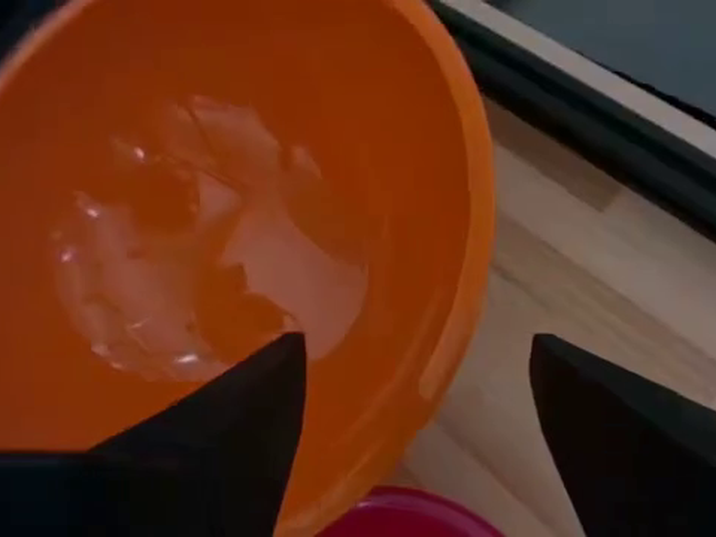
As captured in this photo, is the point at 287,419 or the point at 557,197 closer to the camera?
the point at 287,419

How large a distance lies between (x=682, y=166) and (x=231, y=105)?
0.19m

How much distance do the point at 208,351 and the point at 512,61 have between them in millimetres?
192

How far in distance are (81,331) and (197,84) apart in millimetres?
122

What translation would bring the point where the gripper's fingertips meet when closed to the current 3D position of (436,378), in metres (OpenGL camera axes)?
(0.006, -0.009, -0.014)

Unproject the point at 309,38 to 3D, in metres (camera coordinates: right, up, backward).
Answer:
(-0.019, 0.090, -0.189)

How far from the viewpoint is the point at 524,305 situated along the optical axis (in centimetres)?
20.7

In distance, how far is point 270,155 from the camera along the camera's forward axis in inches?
8.62

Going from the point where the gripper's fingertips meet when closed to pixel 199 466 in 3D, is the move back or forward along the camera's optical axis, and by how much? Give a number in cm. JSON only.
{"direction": "back", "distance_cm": 5.2}

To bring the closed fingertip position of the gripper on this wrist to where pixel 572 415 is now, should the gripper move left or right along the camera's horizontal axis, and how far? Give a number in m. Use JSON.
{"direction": "right", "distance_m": 0.024}

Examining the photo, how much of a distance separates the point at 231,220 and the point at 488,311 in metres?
0.12

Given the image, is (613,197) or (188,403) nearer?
(188,403)

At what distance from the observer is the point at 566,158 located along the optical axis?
21.5cm

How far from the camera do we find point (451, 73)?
0.457 ft

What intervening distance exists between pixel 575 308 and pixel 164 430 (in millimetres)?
179

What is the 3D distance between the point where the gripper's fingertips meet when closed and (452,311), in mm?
21

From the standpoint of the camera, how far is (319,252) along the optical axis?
21.8 cm

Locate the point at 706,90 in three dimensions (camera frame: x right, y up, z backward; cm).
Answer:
(14.8, 7.6, -19.9)

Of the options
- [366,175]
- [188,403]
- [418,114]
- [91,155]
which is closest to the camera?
[188,403]

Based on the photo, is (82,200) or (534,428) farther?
(82,200)

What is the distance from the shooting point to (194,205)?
8.94 inches

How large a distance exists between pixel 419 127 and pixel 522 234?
0.08 meters

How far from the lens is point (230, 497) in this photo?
6.6cm

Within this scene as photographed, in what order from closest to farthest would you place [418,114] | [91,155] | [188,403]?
[188,403], [418,114], [91,155]

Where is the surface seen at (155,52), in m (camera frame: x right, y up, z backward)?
(-0.089, 0.095, -0.214)

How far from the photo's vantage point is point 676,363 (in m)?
0.18

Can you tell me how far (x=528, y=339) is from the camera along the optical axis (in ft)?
0.67
